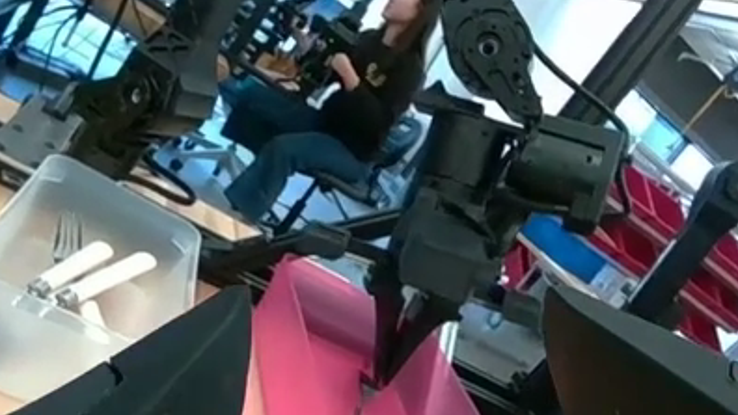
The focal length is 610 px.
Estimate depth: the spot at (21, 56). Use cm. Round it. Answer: It's roughly 239 cm from the lens.
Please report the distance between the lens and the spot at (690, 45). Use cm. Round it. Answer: Estimated at 479 cm.
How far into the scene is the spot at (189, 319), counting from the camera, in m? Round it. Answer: Somewhere near 0.09 m.
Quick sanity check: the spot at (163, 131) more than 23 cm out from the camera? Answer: yep
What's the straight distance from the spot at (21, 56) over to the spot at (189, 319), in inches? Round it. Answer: 109 in
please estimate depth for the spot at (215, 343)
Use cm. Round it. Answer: That's 8 cm.
